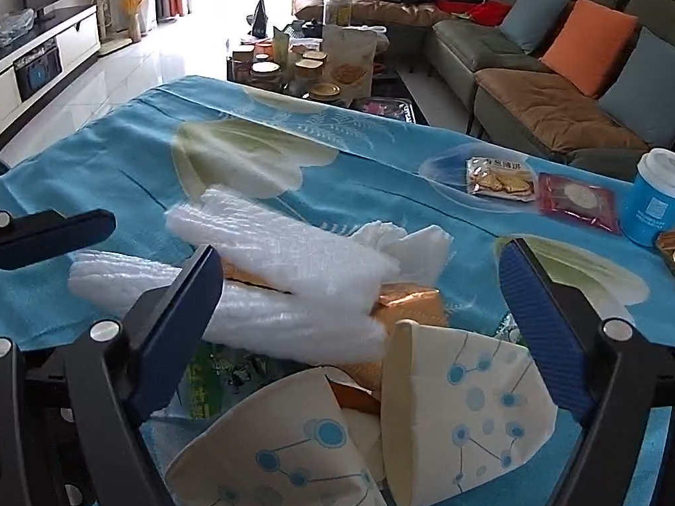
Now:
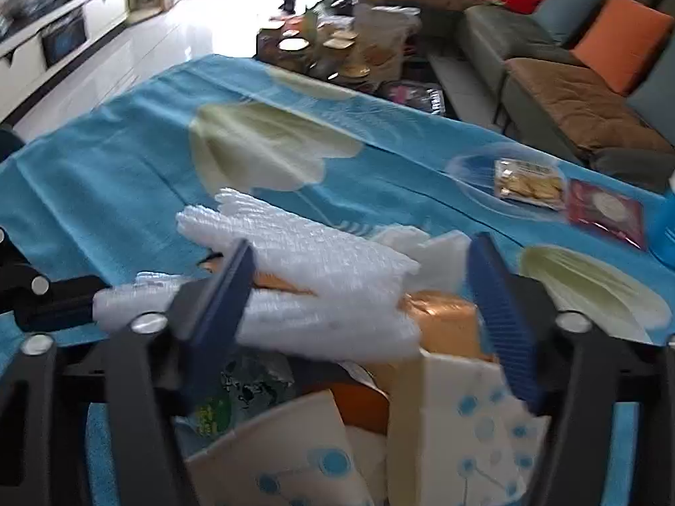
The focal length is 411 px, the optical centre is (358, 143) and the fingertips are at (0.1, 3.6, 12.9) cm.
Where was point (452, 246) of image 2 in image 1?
[428, 239]
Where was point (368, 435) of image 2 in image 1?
[360, 414]
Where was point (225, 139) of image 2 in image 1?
[205, 153]
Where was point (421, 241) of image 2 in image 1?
[398, 236]
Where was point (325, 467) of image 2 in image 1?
[321, 438]
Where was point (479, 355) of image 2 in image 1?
[460, 328]
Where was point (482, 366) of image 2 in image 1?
[466, 335]
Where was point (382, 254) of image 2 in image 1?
[360, 252]
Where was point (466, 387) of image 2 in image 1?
[453, 357]
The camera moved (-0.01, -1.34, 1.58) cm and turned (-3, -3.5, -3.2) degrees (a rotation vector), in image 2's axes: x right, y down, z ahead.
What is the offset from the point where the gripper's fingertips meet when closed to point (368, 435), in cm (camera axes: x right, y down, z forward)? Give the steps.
Match in image 1: (360, 414)
Lens distortion: too large to triangulate
Depth by eye ~ 15.1 cm
Right of the camera ~ 0.4 cm
Down from the camera ~ 13.2 cm
Offset = (right, down, depth) - fingertips = (0.4, 13.2, 15.1) - (0.1, 3.6, 12.9) = (0.3, 9.6, 2.2) cm
Would the fingertips close on that exact spot? no
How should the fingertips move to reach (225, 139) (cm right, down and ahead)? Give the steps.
Match in image 1: (205, 153)
Lens distortion: small
Without the rotation = (205, 153) rotated by (3, 3.5, 3.2) degrees = (233, 124)
Parallax in y = 124 - 139 = -15 px
Pixels from centre = 124 - 143 = -19 px
Depth = (focal length * move down - pixels from centre * move ahead) / parallax = (411 * (-1.34) - (-19) * 1.58) / (-15) = (-550.74 - (-30.02)) / (-15) = -520.72 / (-15) = 34.7 cm
Right of the camera ~ -11.7 cm
Down from the camera ~ -0.4 cm
Offset = (right, down, depth) - fingertips = (-11.7, -0.4, 34.7) - (0.1, 3.6, 12.9) = (-11.8, -4.0, 21.8) cm
Would the fingertips close on that exact spot? no
